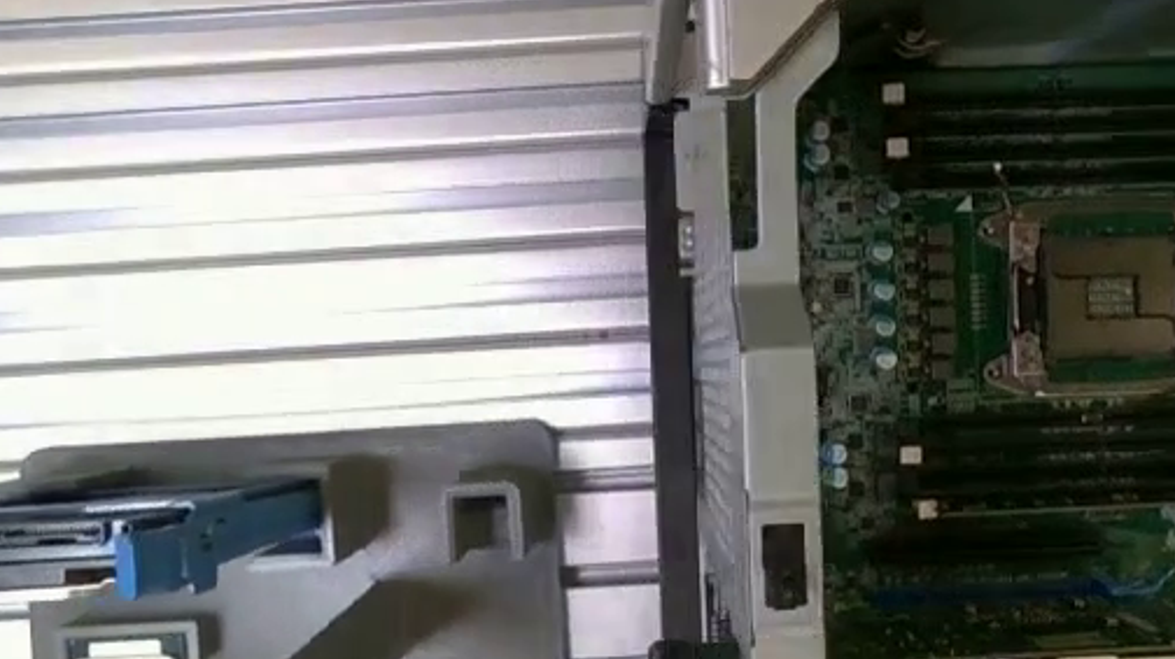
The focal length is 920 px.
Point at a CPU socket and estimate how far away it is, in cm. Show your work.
Pixel: (1127, 308)
Edge pixels: (1117, 201), (1120, 394)
Apparent span = √((1120 - 1117)² + (394 - 201)²) = 193 px
True span ≈ 7.6 cm
Distance = focal length × true span / apparent span = 920 × 7.6 / 193 = 36.2 cm
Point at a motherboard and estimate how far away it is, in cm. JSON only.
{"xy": [1089, 278], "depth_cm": 35.8}
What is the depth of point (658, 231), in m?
0.358
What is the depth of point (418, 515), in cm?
37.1
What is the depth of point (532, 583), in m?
0.372
